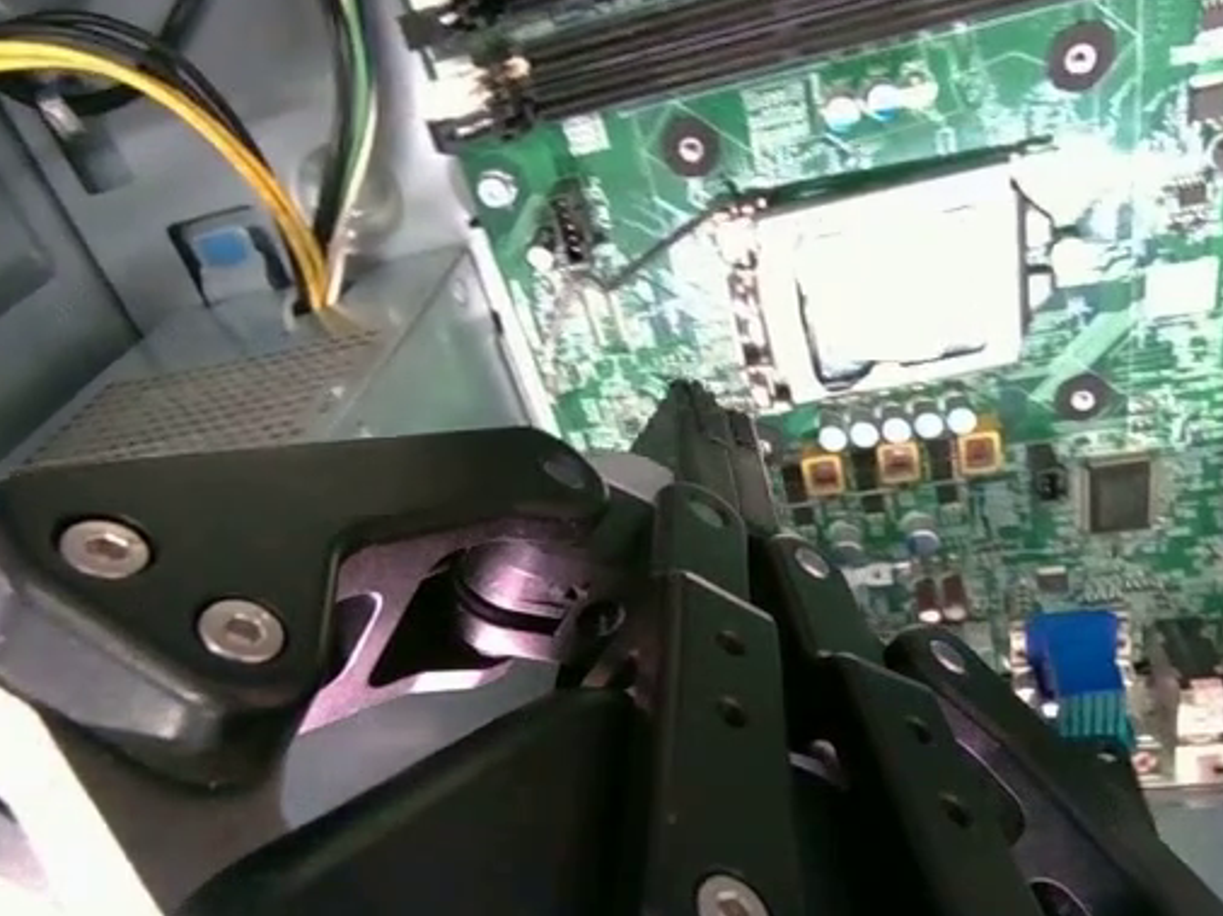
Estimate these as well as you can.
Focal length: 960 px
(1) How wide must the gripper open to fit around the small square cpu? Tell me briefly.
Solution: The real-world width of the small square cpu is close to 0.055 m.
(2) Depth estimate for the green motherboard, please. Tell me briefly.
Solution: In camera coordinates, the green motherboard has a depth of 0.187 m.
